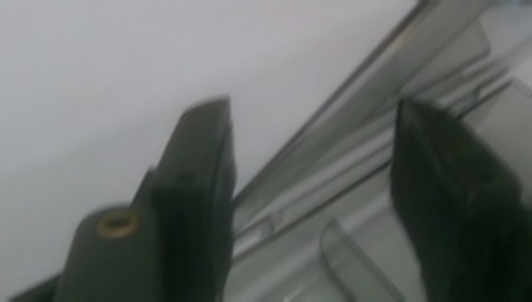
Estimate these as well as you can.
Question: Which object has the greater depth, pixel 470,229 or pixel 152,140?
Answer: pixel 152,140

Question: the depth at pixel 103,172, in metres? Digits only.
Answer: 0.21

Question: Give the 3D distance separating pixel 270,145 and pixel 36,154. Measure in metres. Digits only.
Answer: 0.10

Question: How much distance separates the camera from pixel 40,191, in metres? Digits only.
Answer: 0.20

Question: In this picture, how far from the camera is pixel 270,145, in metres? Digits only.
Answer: 0.24

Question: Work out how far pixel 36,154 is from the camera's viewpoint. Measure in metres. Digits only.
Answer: 0.21

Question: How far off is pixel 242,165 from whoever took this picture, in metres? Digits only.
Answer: 0.23

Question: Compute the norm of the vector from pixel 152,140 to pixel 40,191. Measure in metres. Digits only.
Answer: 0.05

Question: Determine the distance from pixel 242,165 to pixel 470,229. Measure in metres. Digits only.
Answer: 0.16

